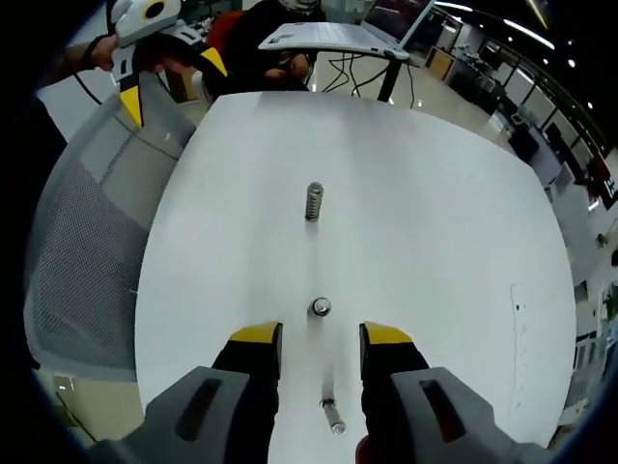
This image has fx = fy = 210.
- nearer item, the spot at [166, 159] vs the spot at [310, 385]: the spot at [310, 385]
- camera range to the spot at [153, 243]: 8.1 inches
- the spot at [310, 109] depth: 13.5 inches
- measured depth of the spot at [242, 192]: 9.8 inches
